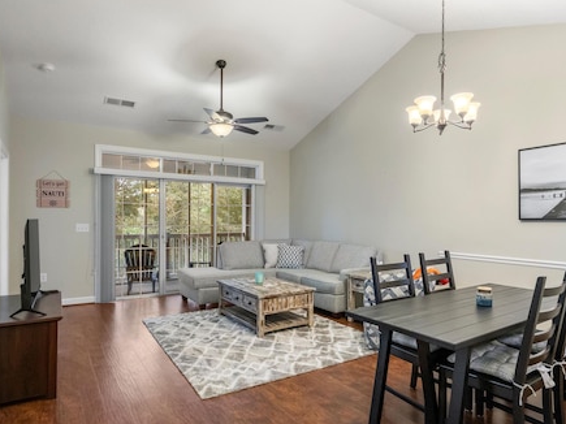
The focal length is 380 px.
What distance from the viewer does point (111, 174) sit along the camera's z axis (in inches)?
242

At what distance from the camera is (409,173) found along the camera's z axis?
16.4 ft

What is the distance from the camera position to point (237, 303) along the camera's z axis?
4.64m

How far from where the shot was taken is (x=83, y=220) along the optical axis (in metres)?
6.05

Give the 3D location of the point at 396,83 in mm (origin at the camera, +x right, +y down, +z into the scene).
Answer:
(1566, -1747, 5186)

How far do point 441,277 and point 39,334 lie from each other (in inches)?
120

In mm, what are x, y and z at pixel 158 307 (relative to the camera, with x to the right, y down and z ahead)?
(-1775, 1390, 5712)

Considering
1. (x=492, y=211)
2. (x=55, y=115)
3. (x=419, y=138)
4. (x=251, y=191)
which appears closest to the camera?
(x=492, y=211)

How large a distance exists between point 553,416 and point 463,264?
7.26 feet

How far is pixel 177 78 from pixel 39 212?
2.77 metres

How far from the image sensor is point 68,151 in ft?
19.6

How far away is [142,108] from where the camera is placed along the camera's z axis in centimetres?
586

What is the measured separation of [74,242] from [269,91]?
365cm

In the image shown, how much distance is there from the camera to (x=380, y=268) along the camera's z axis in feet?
8.97

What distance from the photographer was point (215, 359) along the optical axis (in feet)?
11.6

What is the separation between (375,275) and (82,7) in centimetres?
377

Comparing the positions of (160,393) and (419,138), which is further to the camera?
(419,138)

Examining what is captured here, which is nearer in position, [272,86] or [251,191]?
[272,86]

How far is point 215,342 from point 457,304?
2.52 meters

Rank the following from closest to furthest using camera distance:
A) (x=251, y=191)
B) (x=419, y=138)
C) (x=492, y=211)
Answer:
(x=492, y=211), (x=419, y=138), (x=251, y=191)

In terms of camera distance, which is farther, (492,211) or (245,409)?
(492,211)

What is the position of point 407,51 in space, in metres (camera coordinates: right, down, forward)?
(1.66, -2.10, 4.97)

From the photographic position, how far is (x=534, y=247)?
3.62 metres
